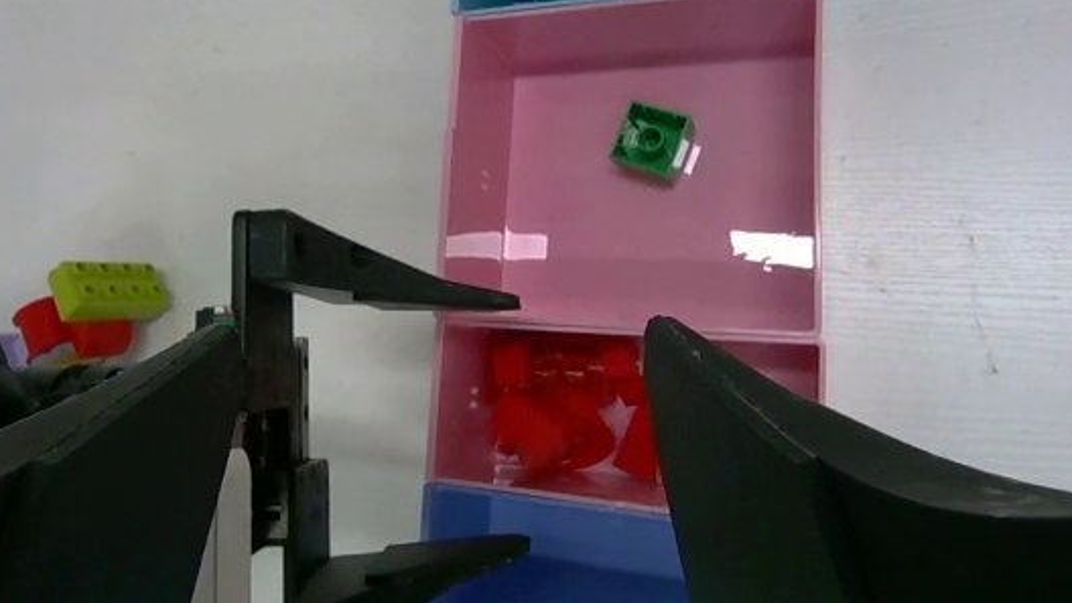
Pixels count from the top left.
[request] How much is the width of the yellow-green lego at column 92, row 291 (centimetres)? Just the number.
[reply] 3.5
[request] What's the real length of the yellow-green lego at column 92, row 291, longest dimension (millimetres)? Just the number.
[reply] 68
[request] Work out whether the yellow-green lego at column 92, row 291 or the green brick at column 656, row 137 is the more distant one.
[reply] yellow-green lego
